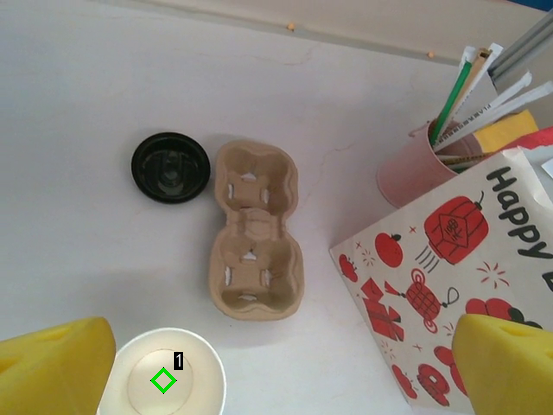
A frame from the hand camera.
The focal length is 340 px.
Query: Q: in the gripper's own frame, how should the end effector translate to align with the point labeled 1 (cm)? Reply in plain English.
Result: Shift 11.4 cm left and 22.2 cm down.
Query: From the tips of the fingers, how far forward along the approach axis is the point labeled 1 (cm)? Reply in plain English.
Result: 15.2 cm.
